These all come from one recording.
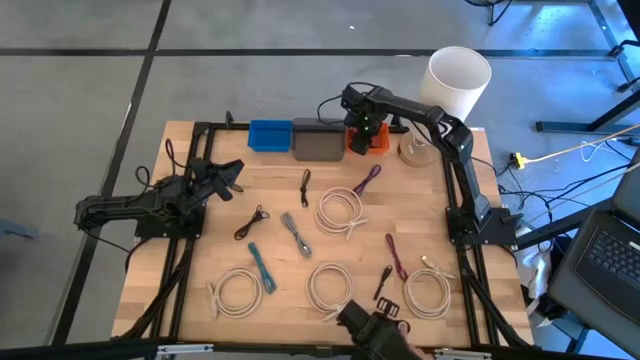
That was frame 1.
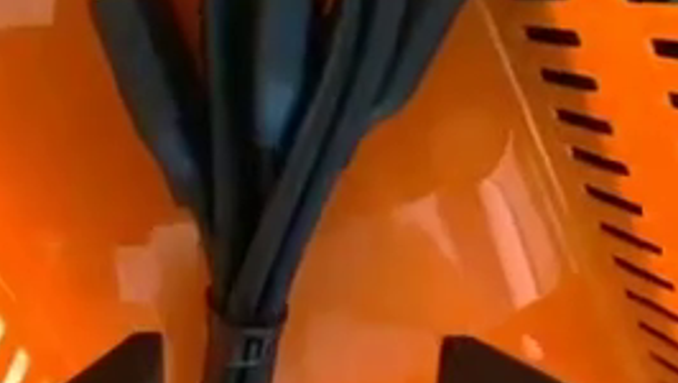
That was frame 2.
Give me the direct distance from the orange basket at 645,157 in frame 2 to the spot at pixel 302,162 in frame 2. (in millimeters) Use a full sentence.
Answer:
The straight-line distance between the orange basket at 645,157 in frame 2 and the spot at pixel 302,162 in frame 2 is 53 millimeters.
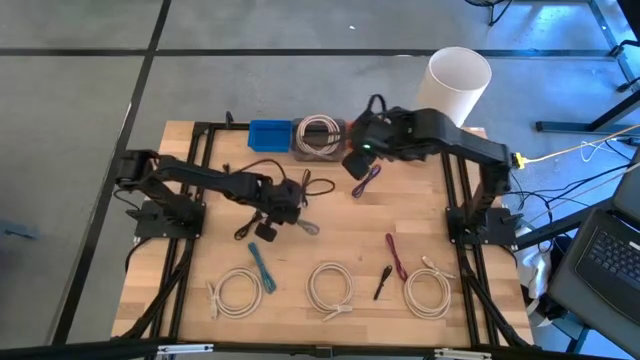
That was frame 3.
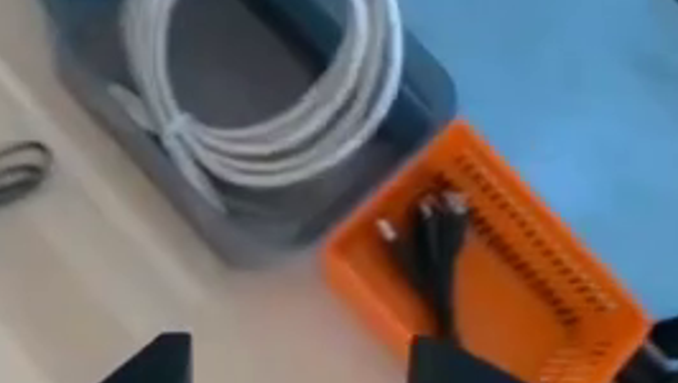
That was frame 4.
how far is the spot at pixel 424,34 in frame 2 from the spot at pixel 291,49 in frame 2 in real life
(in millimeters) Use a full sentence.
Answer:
The distance separating the spot at pixel 291,49 in frame 2 and the spot at pixel 424,34 in frame 2 is roughly 19 millimeters.
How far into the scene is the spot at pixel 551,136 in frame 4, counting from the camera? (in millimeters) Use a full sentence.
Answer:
The distance between the lens and the spot at pixel 551,136 in frame 4 is 1615 millimeters.
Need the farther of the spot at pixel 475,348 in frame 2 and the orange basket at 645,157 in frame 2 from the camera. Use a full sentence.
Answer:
Of the spot at pixel 475,348 in frame 2 and the orange basket at 645,157 in frame 2, the one farther from the camera is the orange basket at 645,157 in frame 2.
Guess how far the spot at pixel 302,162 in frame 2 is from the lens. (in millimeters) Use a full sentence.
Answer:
Measured from the camera, the spot at pixel 302,162 in frame 2 is 105 millimeters away.
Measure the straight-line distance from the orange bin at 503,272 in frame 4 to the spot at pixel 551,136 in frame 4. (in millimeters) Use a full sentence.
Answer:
Between the orange bin at 503,272 in frame 4 and the spot at pixel 551,136 in frame 4, the distance is 1162 millimeters.
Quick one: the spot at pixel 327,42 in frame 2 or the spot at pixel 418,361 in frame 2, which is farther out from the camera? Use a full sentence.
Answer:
Of the pair the spot at pixel 418,361 in frame 2 and the spot at pixel 327,42 in frame 2, the one farther out is the spot at pixel 418,361 in frame 2.
